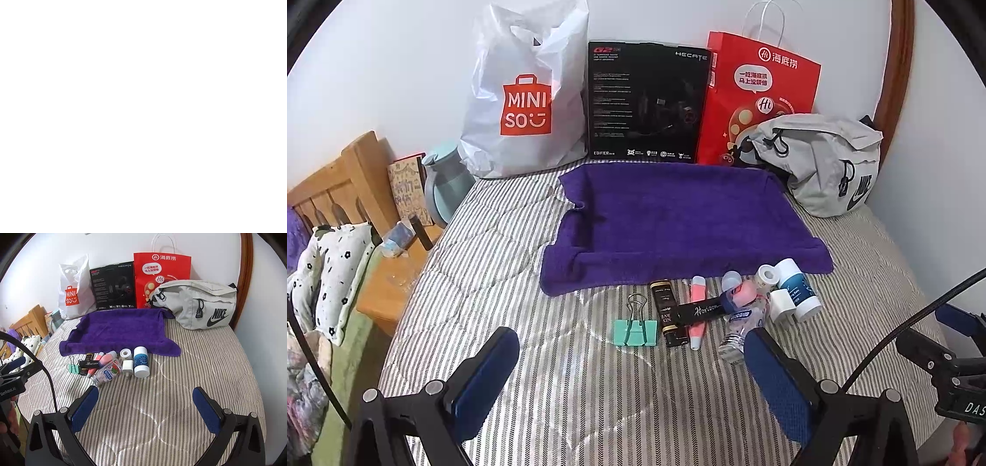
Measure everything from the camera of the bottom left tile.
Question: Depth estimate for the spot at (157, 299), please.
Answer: 39.8 centimetres

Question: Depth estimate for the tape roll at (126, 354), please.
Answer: 29.0 centimetres

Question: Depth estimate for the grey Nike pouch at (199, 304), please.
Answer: 30.4 centimetres

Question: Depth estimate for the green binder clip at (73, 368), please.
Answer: 27.2 centimetres

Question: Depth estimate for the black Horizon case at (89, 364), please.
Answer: 26.5 centimetres

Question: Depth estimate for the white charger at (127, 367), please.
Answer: 25.8 centimetres

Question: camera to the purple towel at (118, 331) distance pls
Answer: 38.0 centimetres

